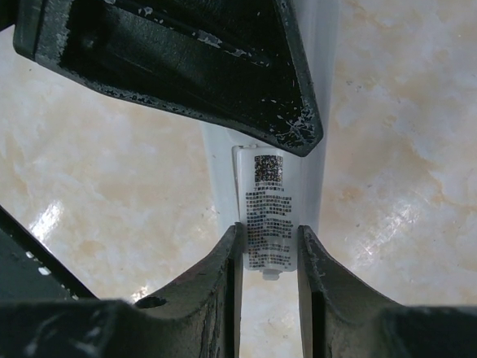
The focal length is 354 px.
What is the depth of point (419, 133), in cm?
23.9
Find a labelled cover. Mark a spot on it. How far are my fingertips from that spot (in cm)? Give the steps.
Where the fingertips would meet: at (272, 232), depth ≈ 14.9 cm
Labelled cover: at (268, 198), depth ≈ 14.2 cm
Ahead = object depth − fingertip depth = 14.2 − 14.9 = -0.7 cm
Right of the fingertips ≈ -0.1 cm
Down from the fingertips ≈ -1.4 cm
Distance = √(ahead² + right² + down²) = √((-0.7)² + (-0.1)² + (-1.4)²) = 1.6 cm
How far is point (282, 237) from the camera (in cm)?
14.7
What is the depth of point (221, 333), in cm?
6.6
